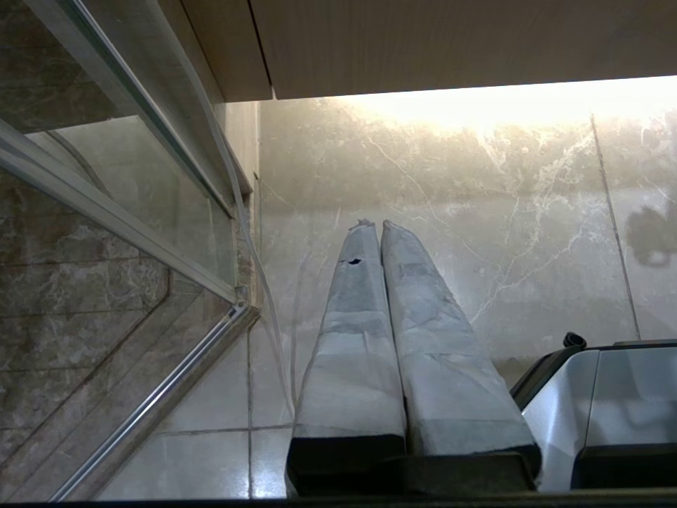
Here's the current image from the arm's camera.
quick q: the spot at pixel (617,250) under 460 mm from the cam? no
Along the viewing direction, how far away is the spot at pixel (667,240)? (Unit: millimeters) Approximately 693 mm.
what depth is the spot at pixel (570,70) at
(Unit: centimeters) 52.7 cm or so.
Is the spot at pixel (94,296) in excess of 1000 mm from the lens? no
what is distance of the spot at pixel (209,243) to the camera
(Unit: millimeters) 552 mm, roughly.
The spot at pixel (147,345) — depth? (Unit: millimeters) Depth: 630 mm.
